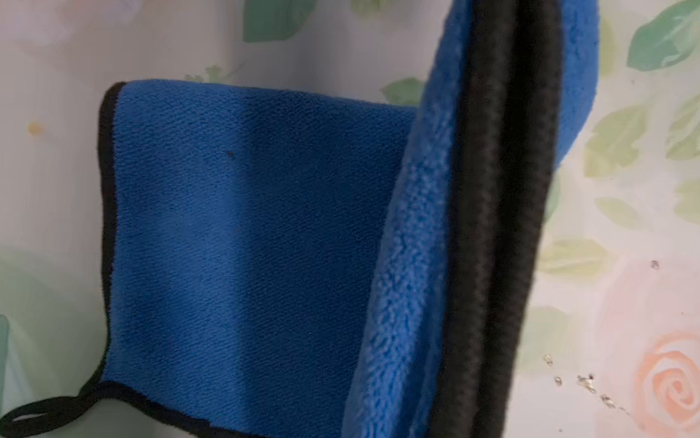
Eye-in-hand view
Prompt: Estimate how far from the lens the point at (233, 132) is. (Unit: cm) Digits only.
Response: 20.1

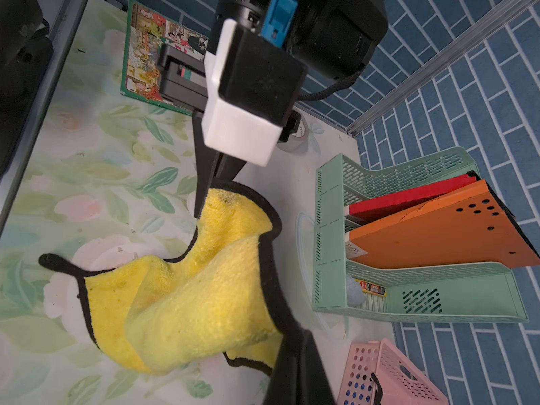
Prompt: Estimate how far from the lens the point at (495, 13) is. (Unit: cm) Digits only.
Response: 47.0

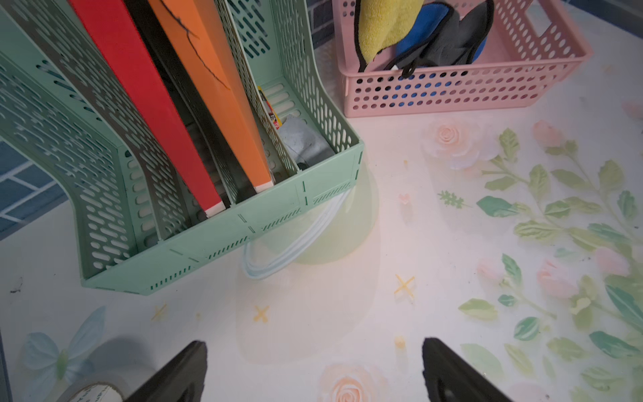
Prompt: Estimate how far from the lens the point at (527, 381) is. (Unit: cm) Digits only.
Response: 24.5

